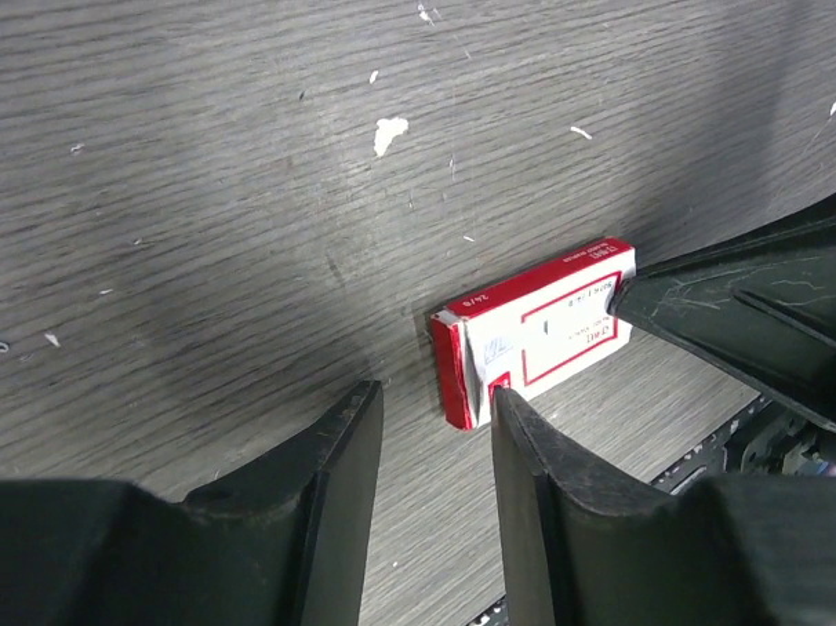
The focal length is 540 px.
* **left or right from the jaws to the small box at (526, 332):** right
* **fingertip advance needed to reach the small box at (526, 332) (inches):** 0.8
